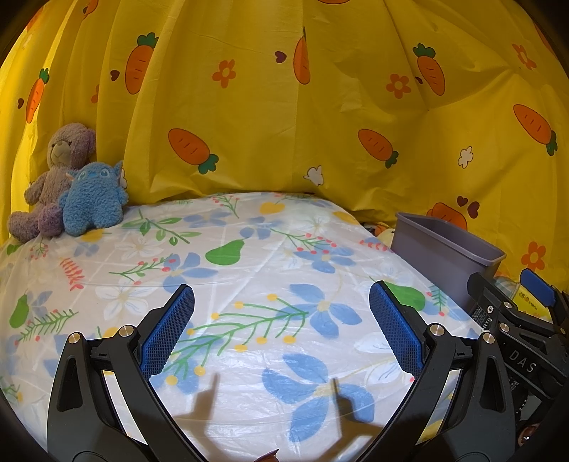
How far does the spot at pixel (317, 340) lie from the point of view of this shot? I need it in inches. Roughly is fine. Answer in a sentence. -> The depth is 8 in.
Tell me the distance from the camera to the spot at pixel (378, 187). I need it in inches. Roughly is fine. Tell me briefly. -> Roughly 26 in from the viewpoint.
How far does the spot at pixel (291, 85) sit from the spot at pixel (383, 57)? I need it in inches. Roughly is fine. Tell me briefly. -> Looks like 13 in.
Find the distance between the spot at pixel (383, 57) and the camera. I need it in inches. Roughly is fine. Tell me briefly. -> 17 in from the camera.
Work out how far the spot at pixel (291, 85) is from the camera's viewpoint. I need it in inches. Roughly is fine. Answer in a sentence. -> The spot at pixel (291, 85) sits about 16 in away.
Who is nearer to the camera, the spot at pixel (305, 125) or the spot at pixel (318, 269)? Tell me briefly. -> Going with the spot at pixel (318, 269).
